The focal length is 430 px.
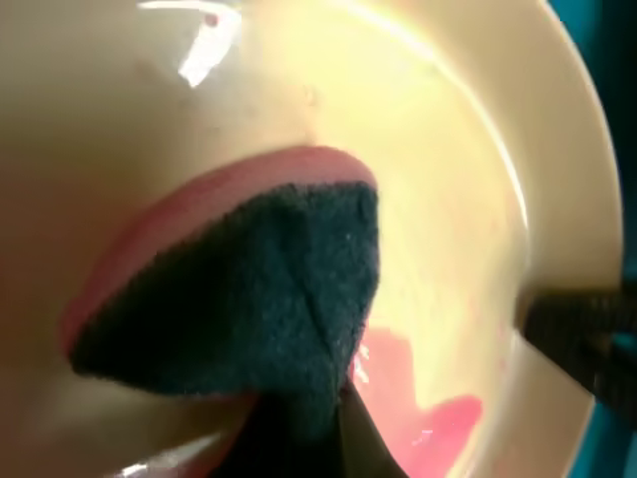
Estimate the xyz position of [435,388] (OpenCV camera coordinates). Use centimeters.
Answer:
(3.2, 4.1, 11.8)

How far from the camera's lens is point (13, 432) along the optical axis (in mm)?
78

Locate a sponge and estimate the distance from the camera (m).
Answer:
(239, 292), 0.076 m

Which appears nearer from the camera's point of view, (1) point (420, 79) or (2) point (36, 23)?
(2) point (36, 23)

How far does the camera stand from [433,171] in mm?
100

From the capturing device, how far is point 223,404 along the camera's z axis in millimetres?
88

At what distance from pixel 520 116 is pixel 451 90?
20 millimetres

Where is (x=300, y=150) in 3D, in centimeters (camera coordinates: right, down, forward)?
(-0.4, -1.7, 8.5)

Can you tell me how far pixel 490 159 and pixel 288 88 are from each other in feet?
0.179

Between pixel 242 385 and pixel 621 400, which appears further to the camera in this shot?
pixel 621 400

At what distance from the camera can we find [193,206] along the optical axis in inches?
2.98

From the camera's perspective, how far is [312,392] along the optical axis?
0.076 meters

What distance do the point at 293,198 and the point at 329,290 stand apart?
0.061 ft

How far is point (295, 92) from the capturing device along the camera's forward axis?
82 mm

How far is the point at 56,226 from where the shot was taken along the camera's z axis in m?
0.070

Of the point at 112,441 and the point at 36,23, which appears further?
the point at 112,441

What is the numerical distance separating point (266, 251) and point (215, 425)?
4.1cm

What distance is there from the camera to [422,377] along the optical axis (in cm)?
11.5
